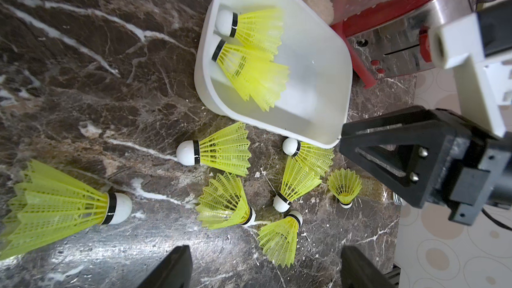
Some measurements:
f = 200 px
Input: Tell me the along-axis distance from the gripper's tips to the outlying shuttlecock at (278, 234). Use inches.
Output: Approx. 6.0 in.
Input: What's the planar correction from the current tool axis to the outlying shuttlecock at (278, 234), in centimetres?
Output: Right: 2.2 cm, down: 17.1 cm.
